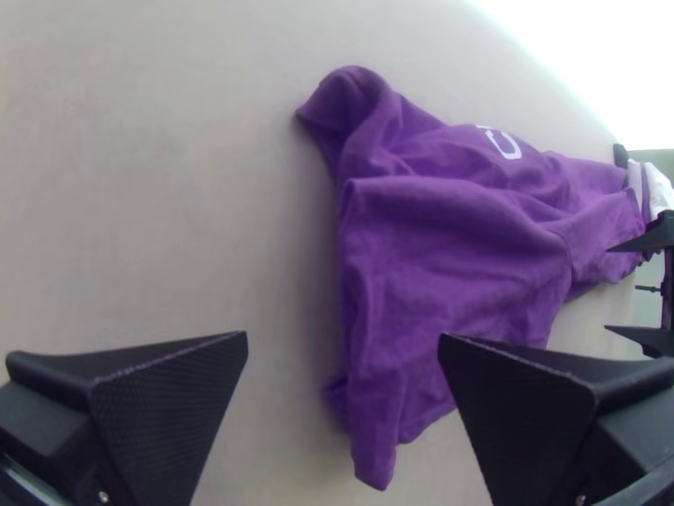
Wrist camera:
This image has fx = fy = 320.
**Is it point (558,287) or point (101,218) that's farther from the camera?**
point (558,287)

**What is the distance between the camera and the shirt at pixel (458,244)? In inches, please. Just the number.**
6.0

